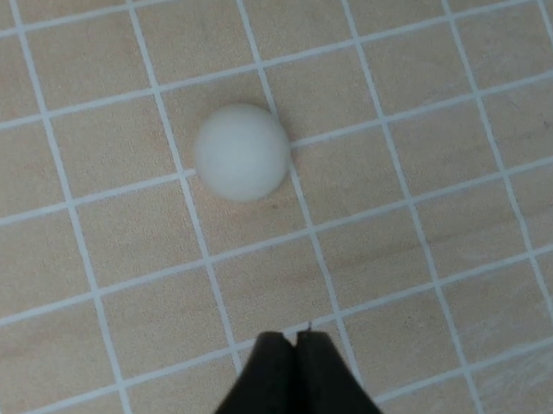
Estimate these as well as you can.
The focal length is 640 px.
The camera sees the white ball at <243, 156> at a depth of twenty-five centimetres.
The white ball at <243, 156> is roughly four centimetres across.
